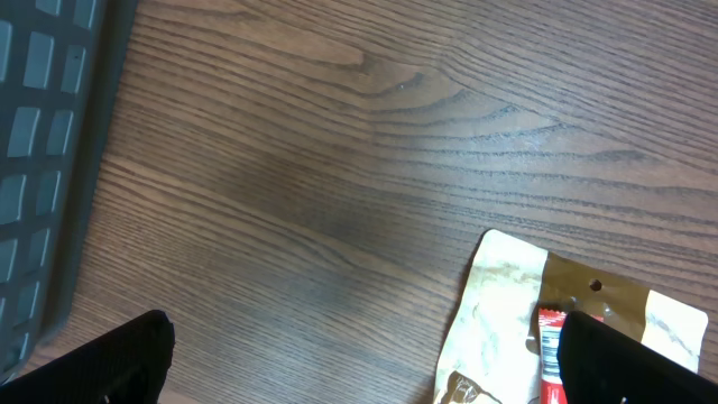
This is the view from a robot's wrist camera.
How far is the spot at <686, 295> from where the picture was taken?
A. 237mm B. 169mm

A

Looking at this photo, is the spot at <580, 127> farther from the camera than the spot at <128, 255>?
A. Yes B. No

B

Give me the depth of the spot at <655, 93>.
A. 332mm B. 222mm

B

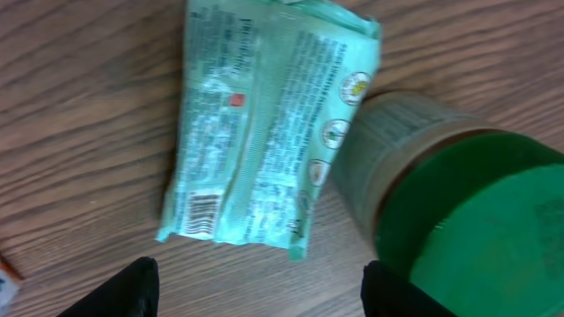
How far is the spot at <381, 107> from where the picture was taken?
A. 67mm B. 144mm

B

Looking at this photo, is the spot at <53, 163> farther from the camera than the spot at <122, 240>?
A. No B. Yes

A

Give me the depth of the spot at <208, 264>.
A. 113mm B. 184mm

B

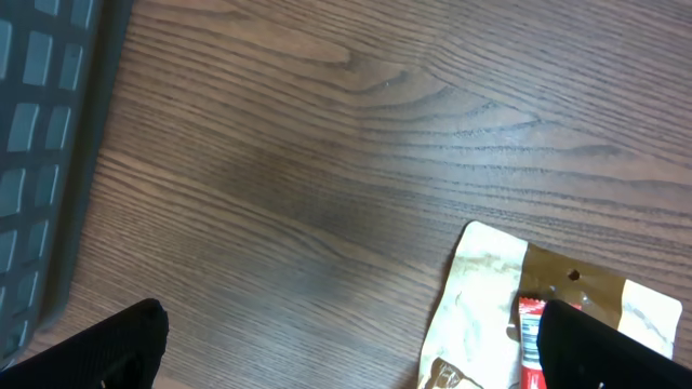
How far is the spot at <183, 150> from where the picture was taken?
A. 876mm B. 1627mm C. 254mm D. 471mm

C

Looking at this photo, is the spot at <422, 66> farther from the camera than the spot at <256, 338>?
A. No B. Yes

A

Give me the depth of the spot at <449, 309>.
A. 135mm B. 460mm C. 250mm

C

